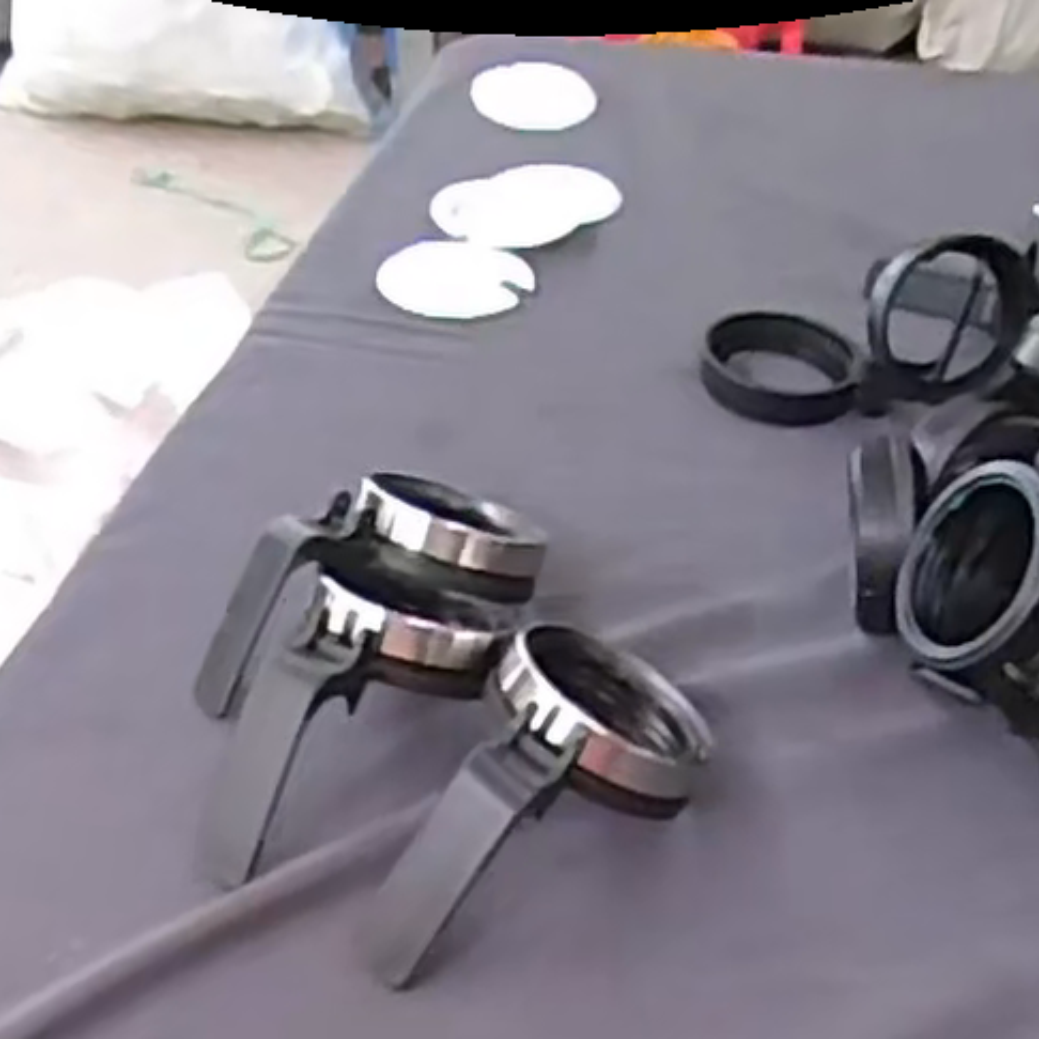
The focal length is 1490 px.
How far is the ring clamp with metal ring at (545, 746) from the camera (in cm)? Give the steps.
Endpoints: (584, 630), (399, 989)
True size ≈ 12.1 cm
Apparent size = √((584 − 399)² + (989 − 630)²) = 404 px
Depth = focal length × true size / apparent size = 1490 × 12.1 / 404 = 44.6 cm
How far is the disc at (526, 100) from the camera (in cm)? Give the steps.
Endpoints: (469, 97), (597, 97)
True size ≈ 8.3 cm
Apparent size = 597 − 469 = 128 px
Depth = focal length × true size / apparent size = 1490 × 8.3 / 128 = 96.6 cm
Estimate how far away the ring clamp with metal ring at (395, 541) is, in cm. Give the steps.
Endpoints: (196, 676), (546, 543)
True size ≈ 13.4 cm
Apparent size = √((546 − 196)² + (676 − 543)²) = 374 px
Depth = focal length × true size / apparent size = 1490 × 13.4 / 374 = 53.4 cm
